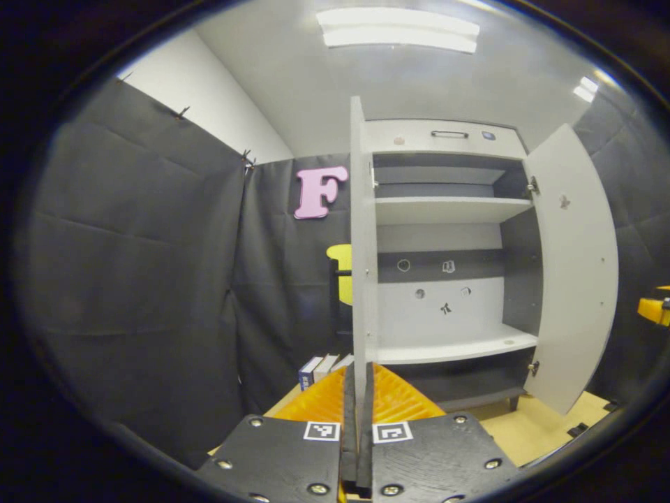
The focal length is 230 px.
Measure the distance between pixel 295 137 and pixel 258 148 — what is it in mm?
833

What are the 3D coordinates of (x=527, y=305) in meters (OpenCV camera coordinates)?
(0.639, 0.208, 0.523)

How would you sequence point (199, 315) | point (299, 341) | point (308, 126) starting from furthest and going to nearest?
point (308, 126) → point (299, 341) → point (199, 315)

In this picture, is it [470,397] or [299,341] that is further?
[299,341]

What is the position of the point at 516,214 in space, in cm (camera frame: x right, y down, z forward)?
(62.5, -15.3, 57.6)

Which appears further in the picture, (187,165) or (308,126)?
(308,126)

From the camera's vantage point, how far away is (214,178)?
986mm

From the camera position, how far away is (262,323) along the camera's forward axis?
1093mm

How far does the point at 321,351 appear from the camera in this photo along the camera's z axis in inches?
41.48

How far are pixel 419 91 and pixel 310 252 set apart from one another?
2.09m

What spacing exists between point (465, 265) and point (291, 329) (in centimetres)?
90.5

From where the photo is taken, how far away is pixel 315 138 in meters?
2.63

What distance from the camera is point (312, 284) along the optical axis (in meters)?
1.10

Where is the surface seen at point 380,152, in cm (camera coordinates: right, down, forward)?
(12.5, -33.0, 58.7)

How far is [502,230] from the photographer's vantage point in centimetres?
70.8

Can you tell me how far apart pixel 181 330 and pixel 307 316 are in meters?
0.62

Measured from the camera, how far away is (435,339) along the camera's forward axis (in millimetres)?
691

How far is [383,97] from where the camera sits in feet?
5.75

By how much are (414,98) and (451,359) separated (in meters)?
2.49

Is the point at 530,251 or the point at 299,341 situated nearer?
the point at 530,251

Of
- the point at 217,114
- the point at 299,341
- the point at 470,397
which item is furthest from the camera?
the point at 217,114

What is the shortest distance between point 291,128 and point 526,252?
281.6 cm

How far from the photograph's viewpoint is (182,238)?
0.80 meters
